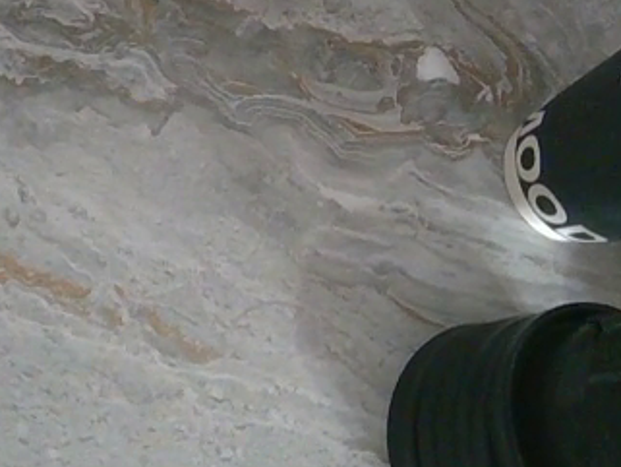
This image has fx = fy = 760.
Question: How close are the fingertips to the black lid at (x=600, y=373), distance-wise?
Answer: I'd put it at 18.5 cm.

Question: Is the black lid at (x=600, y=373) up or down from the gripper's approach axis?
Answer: Move down.

